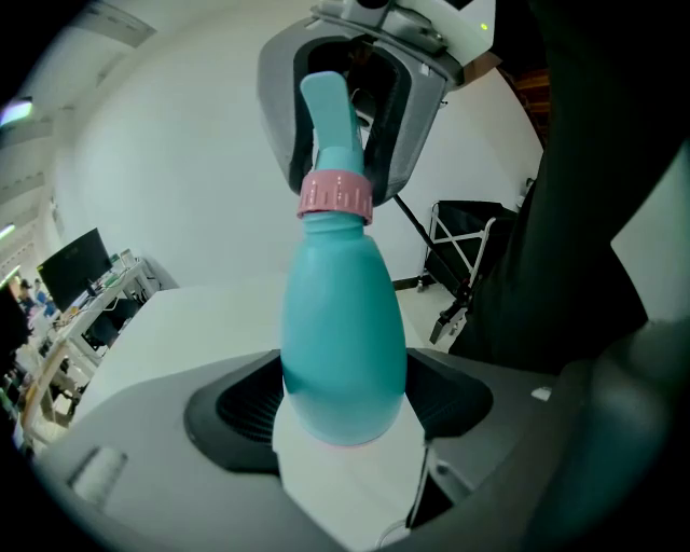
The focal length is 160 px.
Find the depth of the pink collar near (x=334, y=196).

Around 5.7 centimeters.

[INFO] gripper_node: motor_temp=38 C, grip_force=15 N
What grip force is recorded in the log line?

The recorded grip force is 15 N.

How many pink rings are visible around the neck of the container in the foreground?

One pink ring.

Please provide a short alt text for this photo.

A teal bottle with a pink collar is held between gripper jaws in a white-walled room.

Has the spot at (x=271, y=152) got more than 150 centimeters of space between it and the camera?

no

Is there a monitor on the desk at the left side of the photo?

Yes, there is.

Between the spot at (x=198, y=277) and the spot at (x=193, y=303), which is further from where the shot was taken?

The spot at (x=198, y=277) lies farther out.

Give me the range from the camera to the spot at (x=327, y=377).

I'd estimate 5.6 centimeters.

